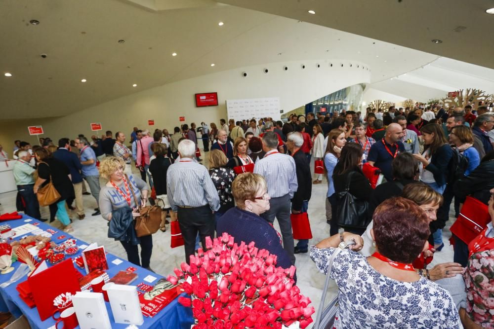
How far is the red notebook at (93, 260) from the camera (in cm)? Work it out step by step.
Edge pixels: (95, 243), (100, 270)
True size ≈ 20.1 cm
Size in the image = √((100 − 95)² + (270 − 243)²) = 27 px
Focal length ≈ 230 px
Depth = focal length × true size ÷ size in the image = 230 × 20.1 ÷ 27 = 171.2 cm
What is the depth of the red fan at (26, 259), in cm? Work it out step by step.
Edge pixels: (15, 249), (36, 267)
True size ≈ 20.8 cm
Size in the image = √((36 − 15)² + (267 − 249)²) = 28 px
Depth = focal length × true size ÷ size in the image = 230 × 20.8 ÷ 28 = 170.9 cm
